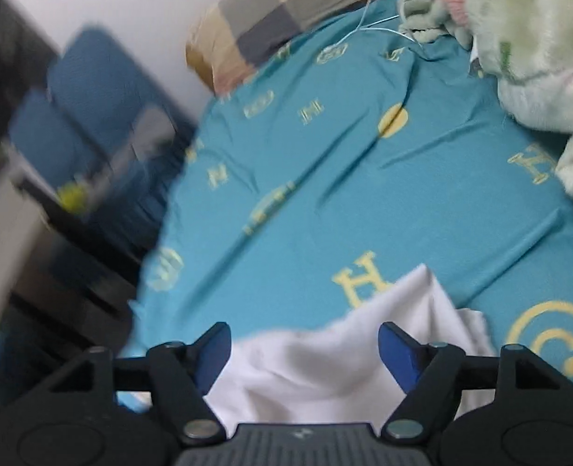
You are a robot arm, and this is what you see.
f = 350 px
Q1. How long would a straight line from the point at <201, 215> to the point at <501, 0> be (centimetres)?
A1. Approximately 49.1 centimetres

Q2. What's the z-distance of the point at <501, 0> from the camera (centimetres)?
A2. Approximately 21.7 centimetres

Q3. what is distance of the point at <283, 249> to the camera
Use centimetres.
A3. Approximately 36.5 centimetres

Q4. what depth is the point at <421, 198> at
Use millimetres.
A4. Approximately 300 millimetres

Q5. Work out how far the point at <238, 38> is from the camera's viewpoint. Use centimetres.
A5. Approximately 84.7 centimetres

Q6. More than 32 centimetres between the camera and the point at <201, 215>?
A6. Yes

